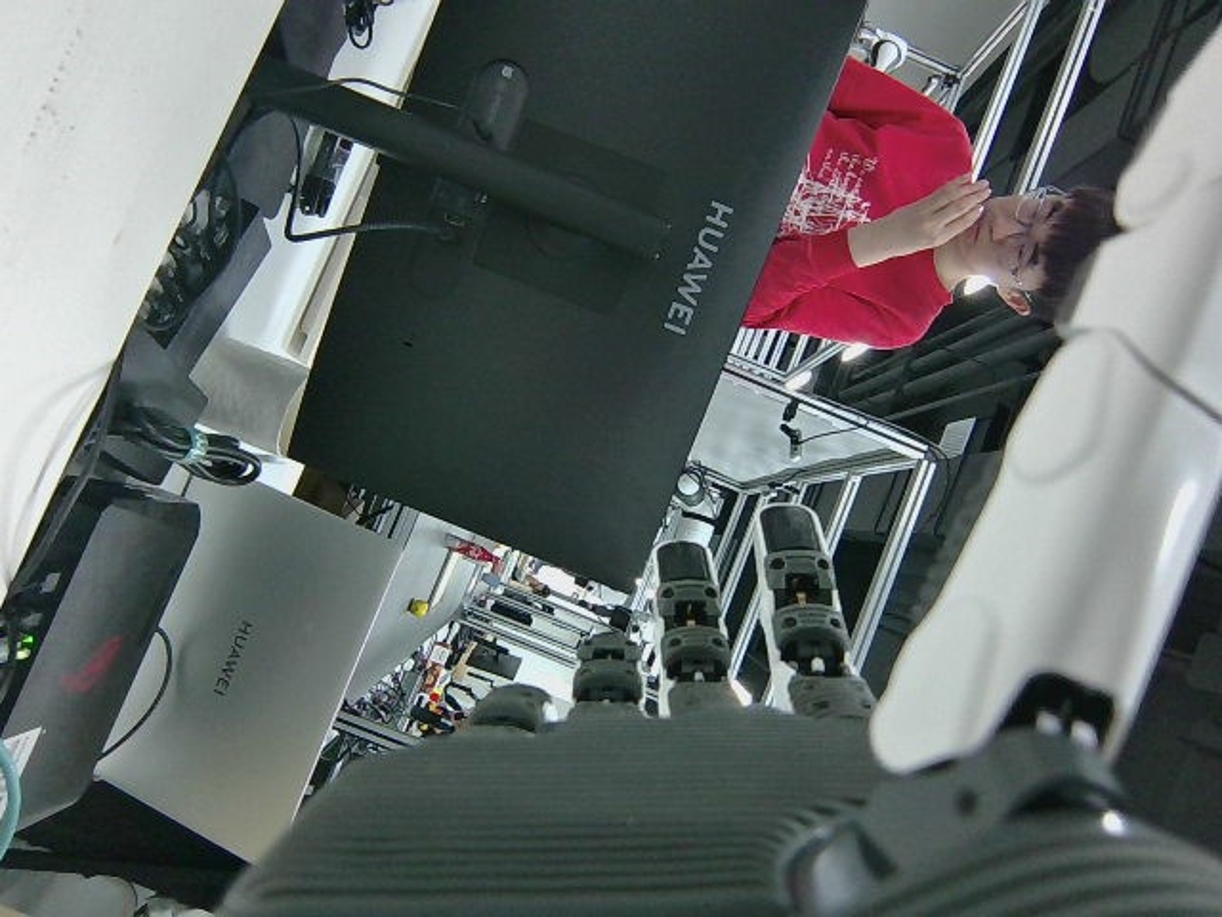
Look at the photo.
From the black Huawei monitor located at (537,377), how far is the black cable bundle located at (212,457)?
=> Looks like 24.6 cm.
